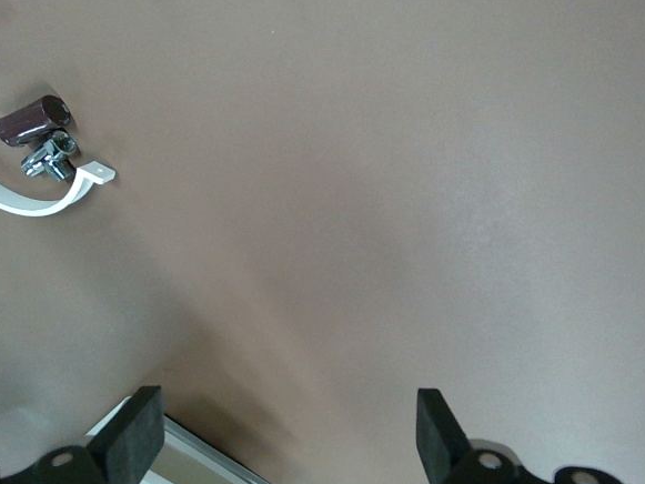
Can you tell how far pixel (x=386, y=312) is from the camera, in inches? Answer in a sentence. It's 18 in away.
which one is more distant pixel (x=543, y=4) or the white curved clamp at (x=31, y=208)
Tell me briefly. Looks like the white curved clamp at (x=31, y=208).
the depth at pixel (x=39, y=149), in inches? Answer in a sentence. Pixel (x=39, y=149) sits about 16 in away.
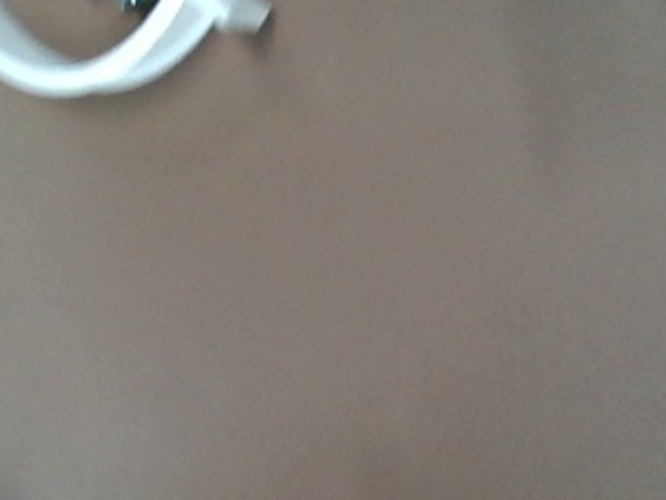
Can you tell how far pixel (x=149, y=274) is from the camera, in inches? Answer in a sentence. It's 14 in away.
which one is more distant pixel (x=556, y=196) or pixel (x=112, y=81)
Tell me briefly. Looks like pixel (x=112, y=81).
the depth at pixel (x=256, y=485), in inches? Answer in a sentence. Pixel (x=256, y=485) sits about 14 in away.
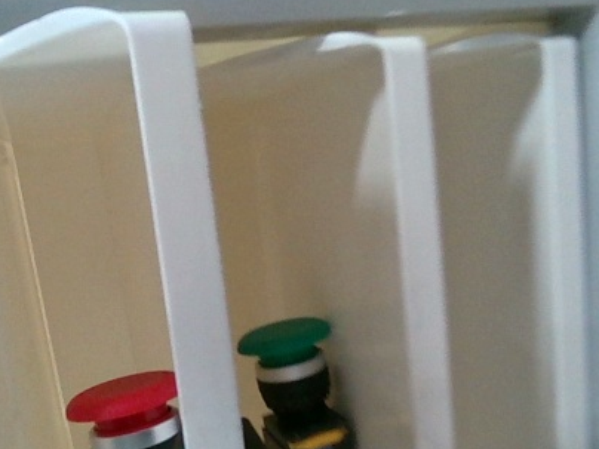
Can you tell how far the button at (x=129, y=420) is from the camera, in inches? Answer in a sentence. It's 7 in away.
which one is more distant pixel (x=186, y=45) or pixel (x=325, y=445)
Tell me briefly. Looks like pixel (x=325, y=445).
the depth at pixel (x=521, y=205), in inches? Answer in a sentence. Pixel (x=521, y=205) sits about 8 in away.
